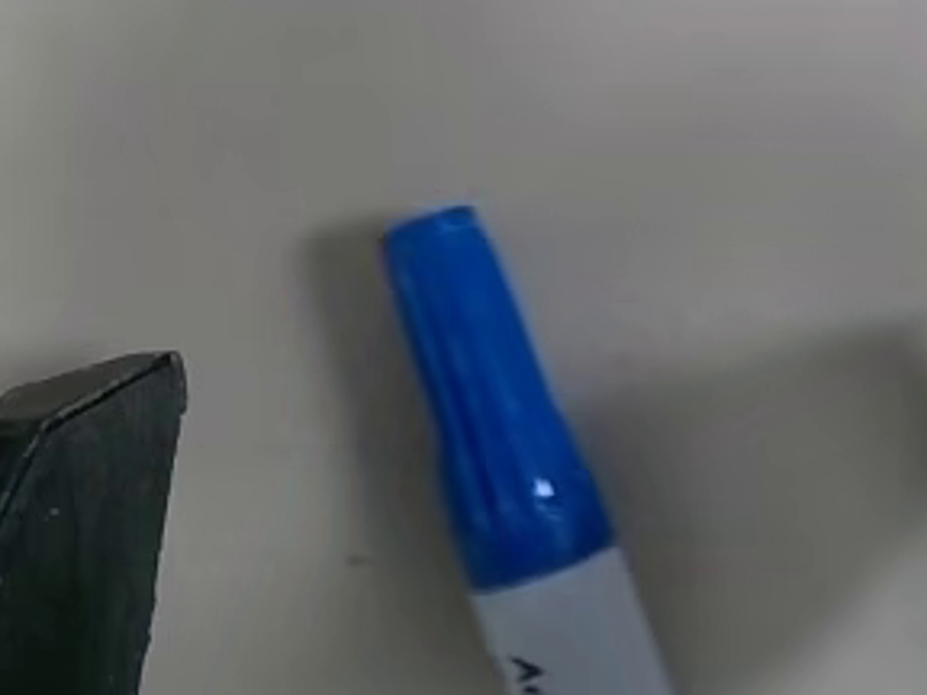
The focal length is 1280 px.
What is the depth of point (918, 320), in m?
0.127
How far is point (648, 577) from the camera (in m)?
0.129
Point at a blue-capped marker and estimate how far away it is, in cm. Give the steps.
Pixel: (555, 593)
Edge pixels: (491, 651), (636, 598)
Size in pixels = sqrt((636 - 491)^2 + (651 - 598)^2) = 154 px
True size: about 1.4 cm
Distance = focal length * true size / size in pixels = 1280 * 1.4 / 154 = 11.6 cm
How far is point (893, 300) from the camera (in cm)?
12.8
